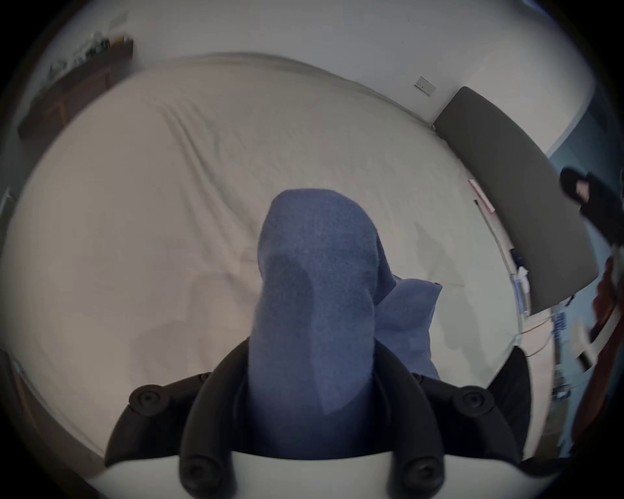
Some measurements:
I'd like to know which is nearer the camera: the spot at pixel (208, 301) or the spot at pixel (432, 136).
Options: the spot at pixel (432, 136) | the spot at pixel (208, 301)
the spot at pixel (208, 301)
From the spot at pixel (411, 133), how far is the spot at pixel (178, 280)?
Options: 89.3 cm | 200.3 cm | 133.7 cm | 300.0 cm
89.3 cm
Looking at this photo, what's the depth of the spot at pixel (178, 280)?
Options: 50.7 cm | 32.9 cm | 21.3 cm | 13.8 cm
13.8 cm
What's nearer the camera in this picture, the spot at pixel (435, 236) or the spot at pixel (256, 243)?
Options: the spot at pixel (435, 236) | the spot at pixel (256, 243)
the spot at pixel (256, 243)
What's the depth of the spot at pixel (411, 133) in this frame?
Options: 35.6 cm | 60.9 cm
60.9 cm
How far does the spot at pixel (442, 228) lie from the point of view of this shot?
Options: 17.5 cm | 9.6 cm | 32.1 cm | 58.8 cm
32.1 cm
